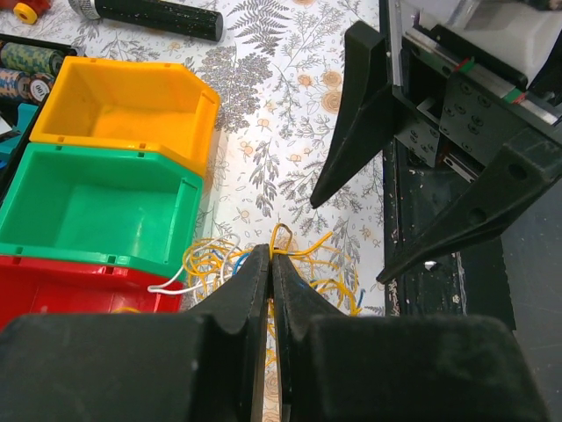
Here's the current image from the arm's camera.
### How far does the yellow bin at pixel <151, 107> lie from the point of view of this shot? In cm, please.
46.4cm.

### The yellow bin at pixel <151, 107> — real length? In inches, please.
7.2in.

